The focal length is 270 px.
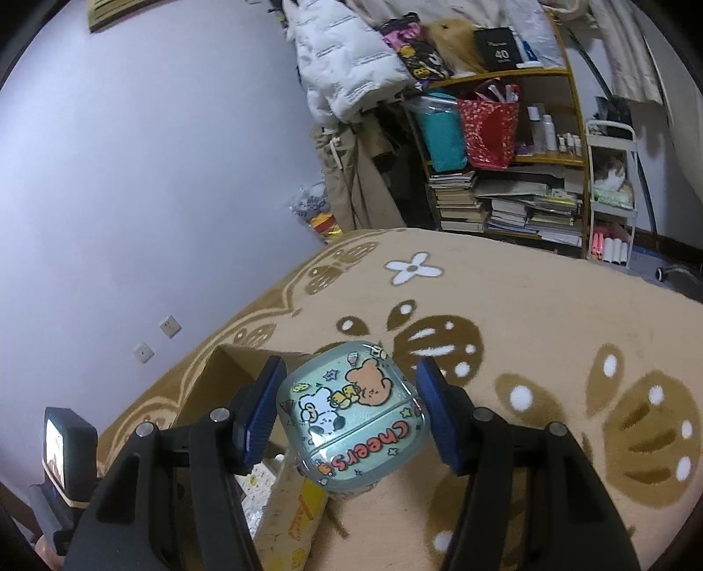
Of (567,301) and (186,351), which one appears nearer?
(567,301)

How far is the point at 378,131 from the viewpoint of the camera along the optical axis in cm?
103.0

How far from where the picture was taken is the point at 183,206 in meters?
1.01

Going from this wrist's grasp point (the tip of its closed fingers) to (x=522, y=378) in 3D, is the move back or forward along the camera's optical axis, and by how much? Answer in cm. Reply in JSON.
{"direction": "forward", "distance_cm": 10.6}

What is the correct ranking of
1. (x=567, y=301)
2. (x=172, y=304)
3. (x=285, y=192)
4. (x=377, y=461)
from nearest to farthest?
1. (x=377, y=461)
2. (x=567, y=301)
3. (x=172, y=304)
4. (x=285, y=192)

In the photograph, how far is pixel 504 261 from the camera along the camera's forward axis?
1.263ft

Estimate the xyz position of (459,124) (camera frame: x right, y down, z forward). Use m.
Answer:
(0.387, -0.591, 0.769)

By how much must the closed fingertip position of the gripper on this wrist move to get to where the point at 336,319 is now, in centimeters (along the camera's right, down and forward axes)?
(-2.2, 0.5, 29.0)

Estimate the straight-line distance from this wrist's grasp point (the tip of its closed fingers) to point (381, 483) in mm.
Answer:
176

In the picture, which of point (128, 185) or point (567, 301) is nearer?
point (567, 301)

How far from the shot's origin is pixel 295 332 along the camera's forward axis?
0.44m

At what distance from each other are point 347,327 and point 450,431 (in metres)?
0.32

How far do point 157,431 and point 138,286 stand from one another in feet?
4.18

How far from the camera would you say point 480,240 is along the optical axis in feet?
1.50

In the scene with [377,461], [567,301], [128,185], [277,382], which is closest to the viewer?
[377,461]

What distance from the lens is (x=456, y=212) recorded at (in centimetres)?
106.2

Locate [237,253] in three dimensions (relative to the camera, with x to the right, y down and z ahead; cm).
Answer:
(-53.9, -18.8, 122.4)

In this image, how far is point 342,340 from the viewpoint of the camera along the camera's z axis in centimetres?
37.7

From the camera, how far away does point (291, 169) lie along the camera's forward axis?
4.155 ft

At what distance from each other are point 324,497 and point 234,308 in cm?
120.7

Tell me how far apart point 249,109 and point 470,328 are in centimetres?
135.8

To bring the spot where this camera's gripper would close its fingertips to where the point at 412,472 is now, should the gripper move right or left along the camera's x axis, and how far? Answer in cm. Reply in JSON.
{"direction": "right", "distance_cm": 5.9}

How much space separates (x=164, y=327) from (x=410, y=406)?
1.34 metres

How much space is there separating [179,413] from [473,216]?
3.760 feet

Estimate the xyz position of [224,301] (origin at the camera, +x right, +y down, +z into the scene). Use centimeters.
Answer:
(-61.7, 4.8, 123.7)

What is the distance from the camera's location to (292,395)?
0.10m

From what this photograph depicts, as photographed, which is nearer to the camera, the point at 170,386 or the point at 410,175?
the point at 170,386
